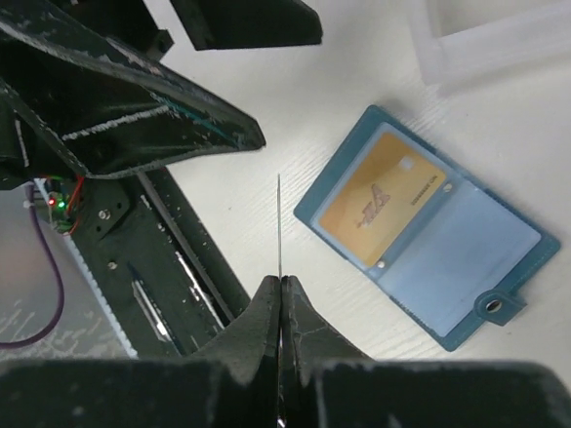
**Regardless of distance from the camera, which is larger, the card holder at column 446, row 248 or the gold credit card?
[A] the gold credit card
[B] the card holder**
[B] the card holder

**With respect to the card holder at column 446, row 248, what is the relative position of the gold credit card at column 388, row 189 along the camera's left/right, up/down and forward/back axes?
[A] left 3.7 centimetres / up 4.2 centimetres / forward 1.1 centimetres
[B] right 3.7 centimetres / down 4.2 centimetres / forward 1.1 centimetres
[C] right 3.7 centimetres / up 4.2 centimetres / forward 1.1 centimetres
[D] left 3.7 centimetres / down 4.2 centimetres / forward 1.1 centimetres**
[A] left 3.7 centimetres / up 4.2 centimetres / forward 1.1 centimetres

